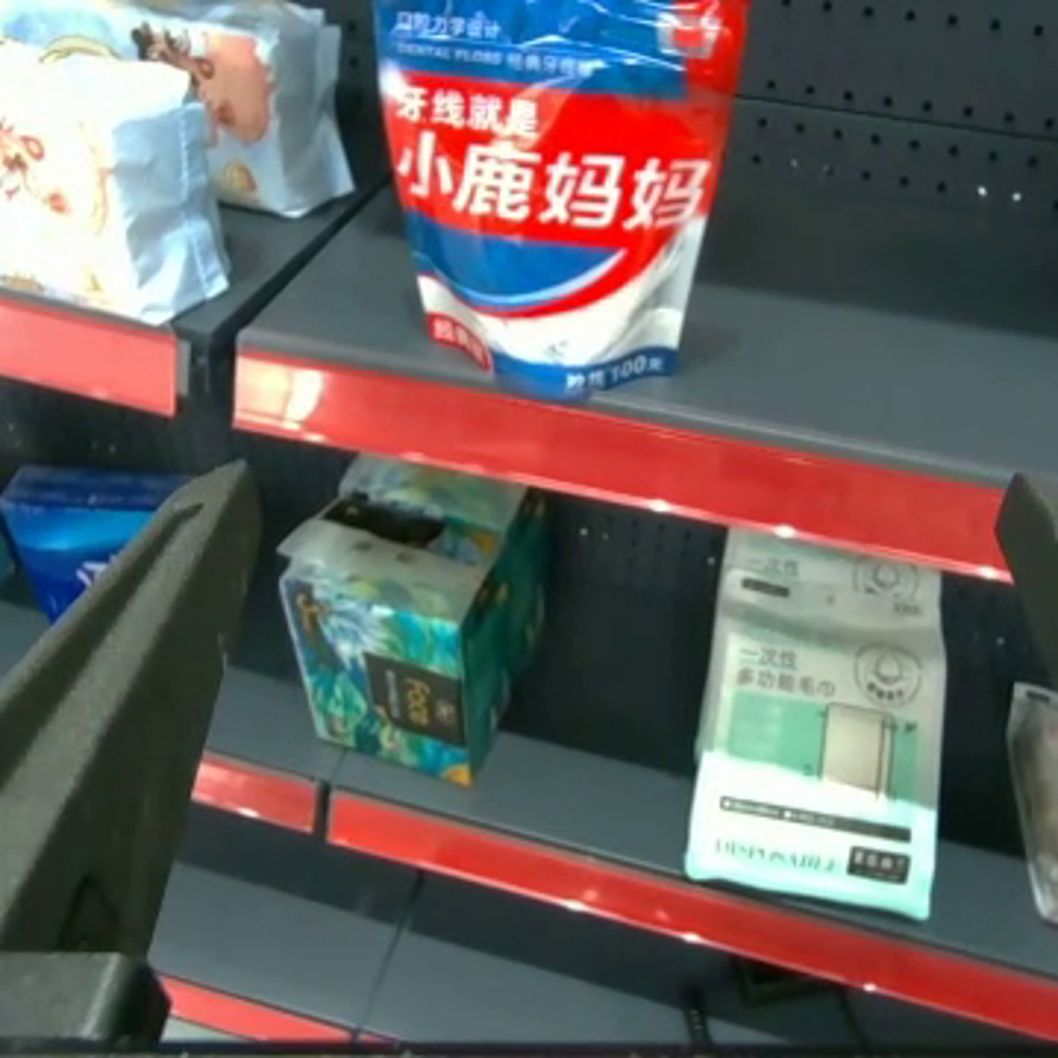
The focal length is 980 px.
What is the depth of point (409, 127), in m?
0.40
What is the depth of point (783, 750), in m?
0.69
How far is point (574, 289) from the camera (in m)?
0.41
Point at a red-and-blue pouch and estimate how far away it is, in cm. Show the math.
Location: (565, 180)
Edge pixels: (401, 198), (712, 198)
Apparent size = 712 − 401 = 311 px
True size ≈ 13.2 cm
Depth = focal length × true size ÷ apparent size = 980 × 13.2 ÷ 311 = 41.6 cm
